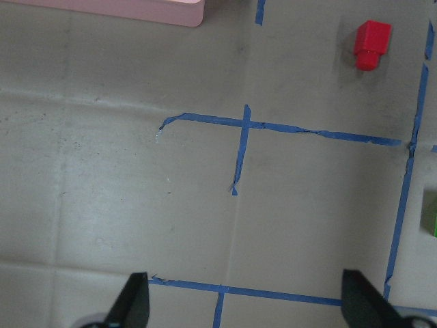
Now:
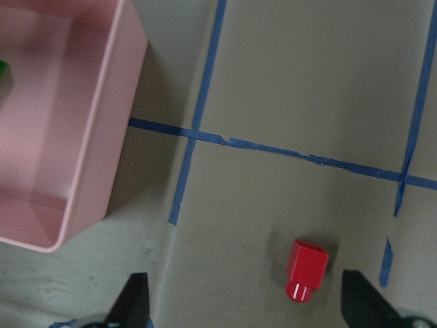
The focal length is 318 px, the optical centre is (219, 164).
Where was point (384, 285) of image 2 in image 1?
[429, 58]
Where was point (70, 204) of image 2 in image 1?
out of view
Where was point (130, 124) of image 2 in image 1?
out of view
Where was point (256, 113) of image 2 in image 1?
out of view
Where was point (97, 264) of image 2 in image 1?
[199, 65]
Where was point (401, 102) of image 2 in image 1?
out of view
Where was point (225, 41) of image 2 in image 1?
out of view
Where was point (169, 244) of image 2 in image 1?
[257, 42]
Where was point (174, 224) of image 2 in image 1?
[260, 24]
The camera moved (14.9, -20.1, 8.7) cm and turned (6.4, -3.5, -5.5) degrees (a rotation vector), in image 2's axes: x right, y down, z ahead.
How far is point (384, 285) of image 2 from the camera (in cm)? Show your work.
Same point in image 1: (429, 58)
Lens distortion: small
With the camera's turn undone = (429, 58) rotated by (-6.4, 3.5, 5.5) degrees = (460, 114)
Disparity in y = 114 - 285 = -171 px
Pixels from centre = 114 - 164 = -50 px
Depth = (focal length × move down - pixels from centre × move ahead) / disparity = (318 × (-20.1) - (-50) × 8.7) / (-171) = (-6391.8 - (-435)) / (-171) = -5956.8 / (-171) = 34.8 cm
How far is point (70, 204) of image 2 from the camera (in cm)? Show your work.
Same point in image 1: out of view, so can't triangulate
Depth by eye ≈ 25.8 cm
